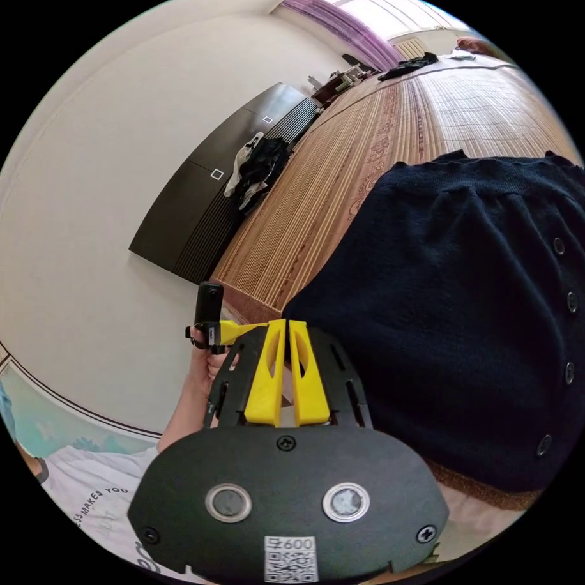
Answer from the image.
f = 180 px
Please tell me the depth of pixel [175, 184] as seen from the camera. The depth at pixel [175, 184] is 109.6 centimeters.
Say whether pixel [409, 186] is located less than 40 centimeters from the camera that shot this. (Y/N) Y
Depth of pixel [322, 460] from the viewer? The estimated depth of pixel [322, 460] from the camera is 3.8 centimeters.
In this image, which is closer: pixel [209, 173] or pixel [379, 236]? Out of pixel [209, 173] and pixel [379, 236], closest to the camera is pixel [379, 236].
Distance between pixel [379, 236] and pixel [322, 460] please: Pixel [322, 460] lies at a distance from pixel [379, 236] of about 24.3 centimeters.
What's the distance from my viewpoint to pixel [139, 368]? Pixel [139, 368] is at a depth of 114.7 centimeters.
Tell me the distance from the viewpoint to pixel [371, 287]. The distance from the camera to pixel [371, 287] is 19.7 centimeters.
